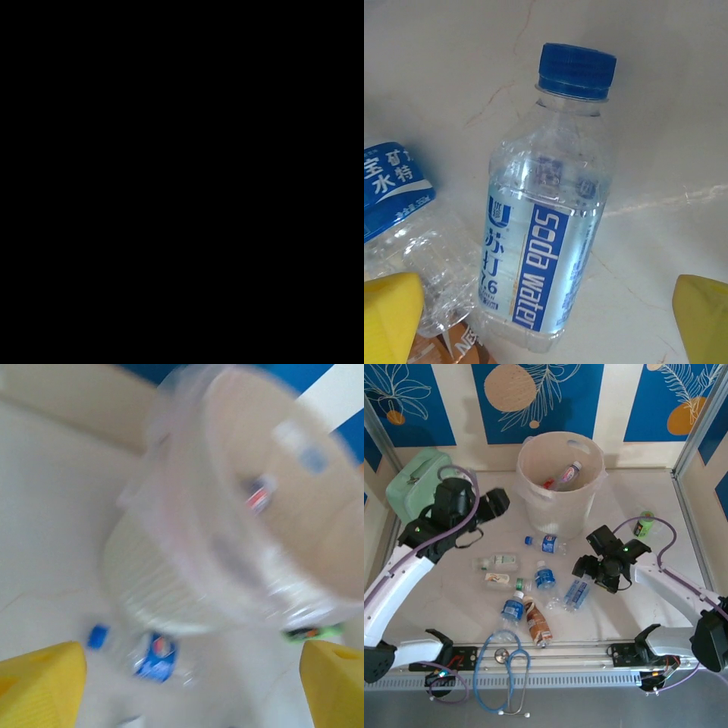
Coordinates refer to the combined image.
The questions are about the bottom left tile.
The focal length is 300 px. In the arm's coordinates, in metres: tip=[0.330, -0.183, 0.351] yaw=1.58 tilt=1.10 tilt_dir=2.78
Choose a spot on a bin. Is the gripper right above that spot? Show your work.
Bin: pixel (172, 583)
Spot straight below the gripper: (22, 703)
Error right in the picture ≈ 0.087 m
Error up in the picture ≈ 0.101 m
Picture right, in the arm's axes = (cos(yaw), sin(yaw)) = (cos(1.58), sin(1.58)) = (-0.009, 1.000)
Picture up, in the arm's axes = (-sin(yaw), cos(yaw)) = (-1.000, -0.009)
Move = error right * picture right + error up * picture up = 0.087 * (-0.009, 1.000) + 0.101 * (-1.000, -0.009) = (-0.102, 0.086) m
Goal = tip + move = (0.330, -0.183) + (-0.102, 0.086) = (0.228, -0.097) m
Length of the move = sqrt((-0.102)^2 + 0.086^2) = 0.133 m
Lined up (within 0.02 m)? 0.133 >= 0.02, so no
